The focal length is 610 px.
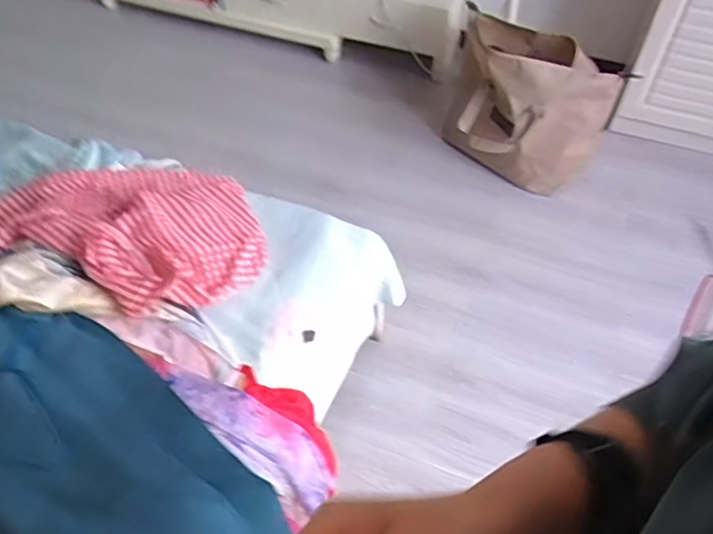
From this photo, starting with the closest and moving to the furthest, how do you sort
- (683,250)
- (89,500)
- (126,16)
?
(89,500), (683,250), (126,16)

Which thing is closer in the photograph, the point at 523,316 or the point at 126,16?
the point at 523,316

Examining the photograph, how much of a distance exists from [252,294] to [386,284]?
331 mm

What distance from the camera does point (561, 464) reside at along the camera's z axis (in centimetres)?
34.2

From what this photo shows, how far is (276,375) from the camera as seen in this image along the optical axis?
111.0 centimetres

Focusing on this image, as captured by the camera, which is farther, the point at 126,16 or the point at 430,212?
the point at 126,16

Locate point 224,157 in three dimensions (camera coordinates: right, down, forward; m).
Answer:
(-0.439, -0.364, 2.039)

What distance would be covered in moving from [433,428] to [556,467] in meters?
1.108

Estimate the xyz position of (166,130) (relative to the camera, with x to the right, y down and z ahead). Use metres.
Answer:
(-0.637, -0.462, 2.070)

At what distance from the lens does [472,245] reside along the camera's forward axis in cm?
173.0

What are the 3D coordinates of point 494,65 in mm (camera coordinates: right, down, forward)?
(370, -537, 1602)

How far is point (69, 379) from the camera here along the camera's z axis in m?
1.000

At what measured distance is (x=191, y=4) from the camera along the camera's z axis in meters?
2.215

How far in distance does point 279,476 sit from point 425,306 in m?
0.719

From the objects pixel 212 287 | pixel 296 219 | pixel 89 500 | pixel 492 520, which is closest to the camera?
pixel 492 520

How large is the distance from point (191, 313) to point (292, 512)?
0.401 m

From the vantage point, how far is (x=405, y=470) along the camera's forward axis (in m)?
1.368

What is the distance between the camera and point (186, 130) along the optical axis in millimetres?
2049

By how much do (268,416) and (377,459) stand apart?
0.456 meters

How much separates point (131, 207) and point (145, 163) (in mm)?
211

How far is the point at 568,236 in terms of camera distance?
1715mm

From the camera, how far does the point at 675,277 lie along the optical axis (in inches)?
65.03

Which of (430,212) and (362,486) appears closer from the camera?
(362,486)
